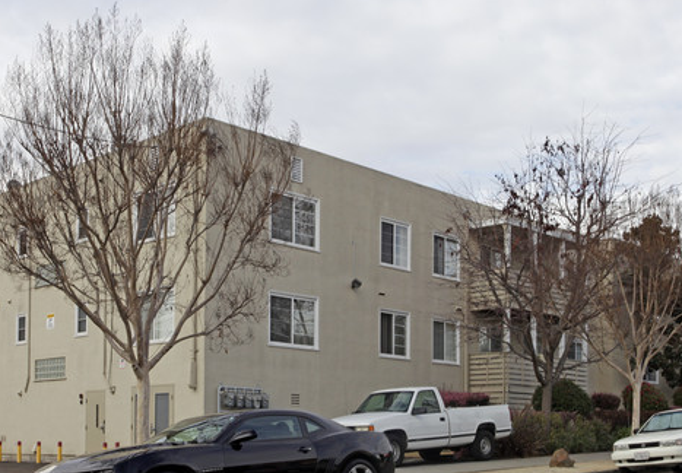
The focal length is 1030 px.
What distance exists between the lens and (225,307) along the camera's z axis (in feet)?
77.7

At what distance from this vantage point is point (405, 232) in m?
30.1

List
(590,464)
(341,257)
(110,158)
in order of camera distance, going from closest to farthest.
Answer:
(110,158), (590,464), (341,257)

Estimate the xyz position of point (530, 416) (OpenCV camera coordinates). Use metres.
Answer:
(4.43, 4.22, 24.14)

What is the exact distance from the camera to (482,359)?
31550 mm

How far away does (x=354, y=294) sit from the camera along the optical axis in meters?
28.0

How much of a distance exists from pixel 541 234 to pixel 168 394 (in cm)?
961

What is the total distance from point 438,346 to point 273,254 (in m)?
7.86

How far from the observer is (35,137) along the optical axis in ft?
47.1

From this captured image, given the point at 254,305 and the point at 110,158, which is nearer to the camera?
the point at 110,158

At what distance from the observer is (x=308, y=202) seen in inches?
1064

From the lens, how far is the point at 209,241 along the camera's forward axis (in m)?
23.4

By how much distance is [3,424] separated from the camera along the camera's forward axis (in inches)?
1190

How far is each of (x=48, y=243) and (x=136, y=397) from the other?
11.4m

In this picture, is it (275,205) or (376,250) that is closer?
(275,205)

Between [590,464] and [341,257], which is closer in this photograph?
[590,464]

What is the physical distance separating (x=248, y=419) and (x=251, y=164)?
16.2 ft

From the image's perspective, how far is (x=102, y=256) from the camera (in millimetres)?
15147

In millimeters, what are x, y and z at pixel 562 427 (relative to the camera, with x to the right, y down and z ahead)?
(5436, 4671, 25336)

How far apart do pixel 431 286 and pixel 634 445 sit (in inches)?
460

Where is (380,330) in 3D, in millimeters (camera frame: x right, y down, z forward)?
(1100, 2631, 28785)

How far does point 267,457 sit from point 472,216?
725 inches

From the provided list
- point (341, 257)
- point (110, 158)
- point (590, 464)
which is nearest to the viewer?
point (110, 158)
